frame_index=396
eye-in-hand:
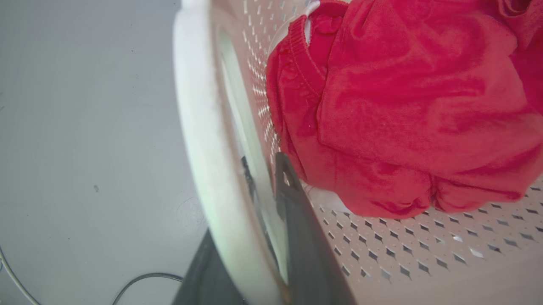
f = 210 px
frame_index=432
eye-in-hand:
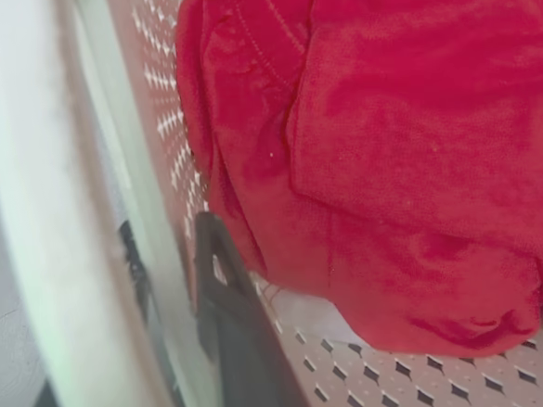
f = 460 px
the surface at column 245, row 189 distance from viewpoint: 234 millimeters
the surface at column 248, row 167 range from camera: 234 millimeters
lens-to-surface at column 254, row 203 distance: 234 millimeters
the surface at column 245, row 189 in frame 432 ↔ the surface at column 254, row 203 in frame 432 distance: 9 millimeters
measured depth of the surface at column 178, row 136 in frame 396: 391 millimeters
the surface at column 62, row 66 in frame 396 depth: 395 millimeters
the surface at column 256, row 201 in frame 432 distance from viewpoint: 234 millimeters
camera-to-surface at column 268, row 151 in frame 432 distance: 234 millimeters
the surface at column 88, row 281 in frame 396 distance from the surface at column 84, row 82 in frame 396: 383 millimeters
